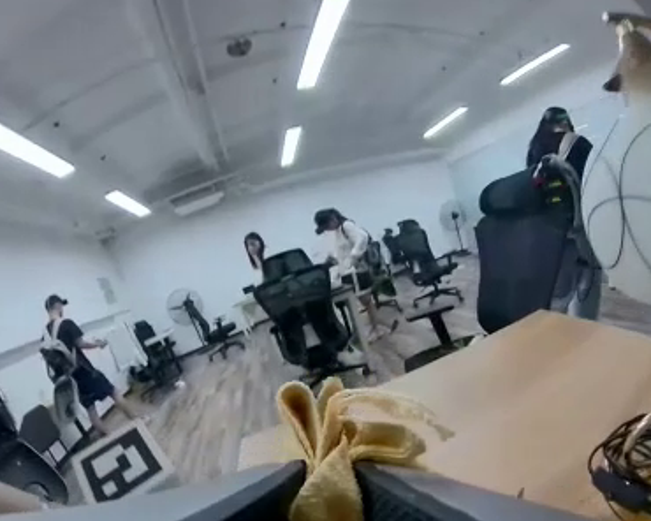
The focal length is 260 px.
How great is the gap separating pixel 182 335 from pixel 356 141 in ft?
17.431

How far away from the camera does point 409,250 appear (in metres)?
3.148

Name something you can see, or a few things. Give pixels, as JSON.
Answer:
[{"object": "yellow cloth", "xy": [335, 465]}]

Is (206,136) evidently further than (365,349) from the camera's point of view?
Yes

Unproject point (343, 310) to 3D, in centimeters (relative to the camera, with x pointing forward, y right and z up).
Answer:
(214.5, 15.1, -40.6)

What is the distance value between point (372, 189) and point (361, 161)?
619 millimetres

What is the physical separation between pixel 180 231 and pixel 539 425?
5750mm

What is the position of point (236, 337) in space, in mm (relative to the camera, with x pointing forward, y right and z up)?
(4758, -1706, -1400)

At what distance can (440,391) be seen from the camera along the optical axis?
1.329ft

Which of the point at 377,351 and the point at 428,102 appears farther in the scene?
the point at 428,102

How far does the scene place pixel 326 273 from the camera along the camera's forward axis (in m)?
1.721

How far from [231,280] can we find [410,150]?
4.758 m

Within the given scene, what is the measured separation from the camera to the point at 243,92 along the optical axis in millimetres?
3520

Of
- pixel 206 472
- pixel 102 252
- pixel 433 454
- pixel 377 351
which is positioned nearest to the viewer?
pixel 433 454

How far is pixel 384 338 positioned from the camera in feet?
8.916

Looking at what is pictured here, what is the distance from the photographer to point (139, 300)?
185.91 inches

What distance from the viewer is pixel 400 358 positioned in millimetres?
2185

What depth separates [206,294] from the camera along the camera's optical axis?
4.971m
